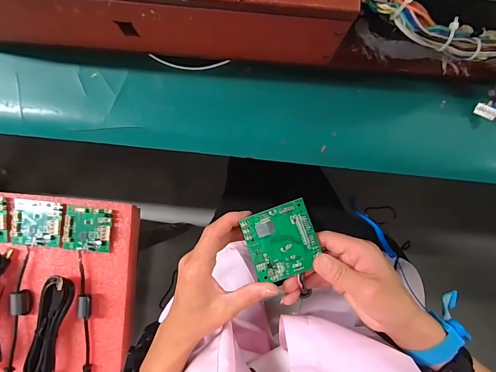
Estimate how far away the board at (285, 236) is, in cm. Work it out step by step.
Opposite edges: (270, 208), (294, 276)
Actual span ~ 6.1 cm
Span in the image = sqrt((294 - 270)**2 + (276 - 208)**2) = 72 px
Focal length ~ 320 px
Depth = focal length * actual span / span in the image = 320 * 6.1 / 72 = 27.1 cm
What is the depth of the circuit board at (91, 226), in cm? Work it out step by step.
Opposite edges: (63, 228), (112, 228)
Actual span ~ 6.6 cm
Span in the image = 112 - 63 = 49 px
Depth = focal length * actual span / span in the image = 320 * 6.6 / 49 = 43.1 cm
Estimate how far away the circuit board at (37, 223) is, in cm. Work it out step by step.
Opposite edges: (11, 223), (62, 223)
Actual span ~ 6.7 cm
Span in the image = 62 - 11 = 51 px
Depth = focal length * actual span / span in the image = 320 * 6.7 / 51 = 42.0 cm
